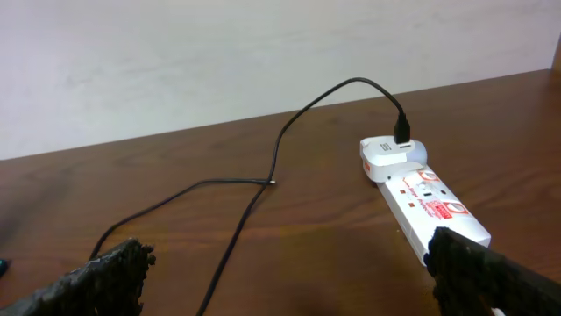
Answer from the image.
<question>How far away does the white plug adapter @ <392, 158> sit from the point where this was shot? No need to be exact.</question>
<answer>32 centimeters.</answer>
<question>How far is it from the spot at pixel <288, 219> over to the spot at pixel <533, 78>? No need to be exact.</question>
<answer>58 centimeters.</answer>
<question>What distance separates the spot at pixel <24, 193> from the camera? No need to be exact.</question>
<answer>51 centimeters.</answer>
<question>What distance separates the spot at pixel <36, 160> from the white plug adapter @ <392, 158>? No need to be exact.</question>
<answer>73 centimeters.</answer>
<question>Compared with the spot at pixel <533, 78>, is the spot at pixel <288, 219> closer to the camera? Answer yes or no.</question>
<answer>Yes.</answer>
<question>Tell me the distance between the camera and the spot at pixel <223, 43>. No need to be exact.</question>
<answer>53 centimeters.</answer>
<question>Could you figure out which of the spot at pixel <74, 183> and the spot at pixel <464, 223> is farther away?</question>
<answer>The spot at pixel <74, 183>.</answer>
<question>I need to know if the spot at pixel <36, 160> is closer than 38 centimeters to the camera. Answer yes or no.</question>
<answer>No.</answer>
